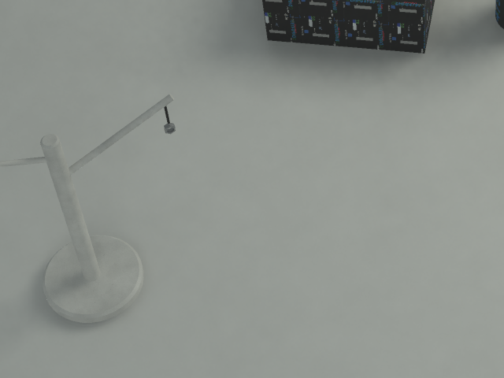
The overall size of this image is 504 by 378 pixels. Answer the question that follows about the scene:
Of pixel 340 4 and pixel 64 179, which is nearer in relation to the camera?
pixel 64 179

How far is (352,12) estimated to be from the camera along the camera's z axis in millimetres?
1679

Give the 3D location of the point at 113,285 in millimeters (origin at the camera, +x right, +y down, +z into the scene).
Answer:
(-141, 98, 1536)

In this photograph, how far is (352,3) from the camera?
166.9 centimetres

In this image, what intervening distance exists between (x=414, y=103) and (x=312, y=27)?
14.9 cm

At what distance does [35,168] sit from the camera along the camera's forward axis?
5.449 feet

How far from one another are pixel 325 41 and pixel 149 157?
0.810 feet

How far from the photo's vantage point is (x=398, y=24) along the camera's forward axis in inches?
66.11

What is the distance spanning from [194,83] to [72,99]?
0.139m

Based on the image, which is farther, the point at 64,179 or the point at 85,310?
the point at 85,310

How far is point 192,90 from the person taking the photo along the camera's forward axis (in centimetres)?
170.8

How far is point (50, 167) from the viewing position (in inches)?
55.09

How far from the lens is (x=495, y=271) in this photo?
1517 mm

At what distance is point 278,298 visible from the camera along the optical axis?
1523 mm

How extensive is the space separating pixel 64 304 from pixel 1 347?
0.248ft

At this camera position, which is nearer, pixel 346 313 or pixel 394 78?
pixel 346 313

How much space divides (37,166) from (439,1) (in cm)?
49.9

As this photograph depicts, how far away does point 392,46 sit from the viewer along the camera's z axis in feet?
5.606

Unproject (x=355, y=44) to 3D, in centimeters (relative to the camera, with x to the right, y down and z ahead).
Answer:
(11.7, -16.4, 171.9)

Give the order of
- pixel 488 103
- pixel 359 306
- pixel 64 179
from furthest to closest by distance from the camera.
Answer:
pixel 488 103 → pixel 359 306 → pixel 64 179

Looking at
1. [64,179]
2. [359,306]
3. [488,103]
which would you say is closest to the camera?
[64,179]

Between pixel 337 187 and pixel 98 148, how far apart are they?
304 mm

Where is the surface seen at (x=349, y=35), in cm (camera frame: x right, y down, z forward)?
(10.9, -17.3, 170.9)
